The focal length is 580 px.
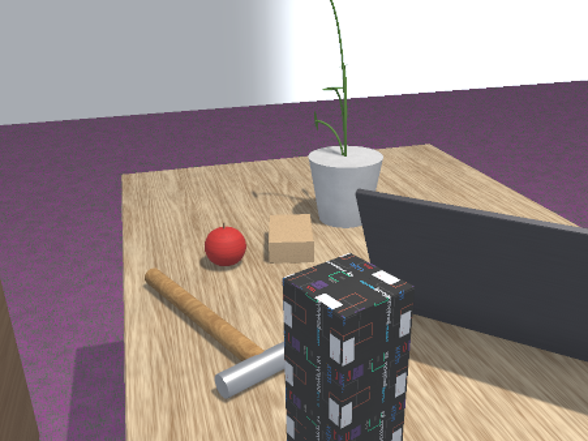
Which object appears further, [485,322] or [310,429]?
[485,322]

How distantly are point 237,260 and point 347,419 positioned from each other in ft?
1.53

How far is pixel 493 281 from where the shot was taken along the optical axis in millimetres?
618

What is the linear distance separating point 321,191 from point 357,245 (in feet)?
0.38

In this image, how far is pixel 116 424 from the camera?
1506 millimetres

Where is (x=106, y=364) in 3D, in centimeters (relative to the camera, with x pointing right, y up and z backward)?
(-56.8, -43.6, -173.9)

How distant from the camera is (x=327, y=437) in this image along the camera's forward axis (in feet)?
1.38

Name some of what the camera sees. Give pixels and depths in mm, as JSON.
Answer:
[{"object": "box", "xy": [346, 386], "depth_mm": 392}, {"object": "laptop", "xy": [539, 281], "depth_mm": 585}, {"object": "hammer", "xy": [226, 335], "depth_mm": 660}]

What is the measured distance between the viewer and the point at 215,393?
0.60m

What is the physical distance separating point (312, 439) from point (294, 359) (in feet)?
0.21

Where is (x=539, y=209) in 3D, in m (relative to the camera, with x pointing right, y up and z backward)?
(0.440, 0.020, -1.047)

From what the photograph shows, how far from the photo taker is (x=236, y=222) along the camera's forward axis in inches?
39.93

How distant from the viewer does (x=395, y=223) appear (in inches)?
24.54

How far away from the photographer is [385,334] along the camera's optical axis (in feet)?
1.31

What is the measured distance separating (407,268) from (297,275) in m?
0.28

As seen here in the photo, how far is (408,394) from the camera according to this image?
59.8 cm
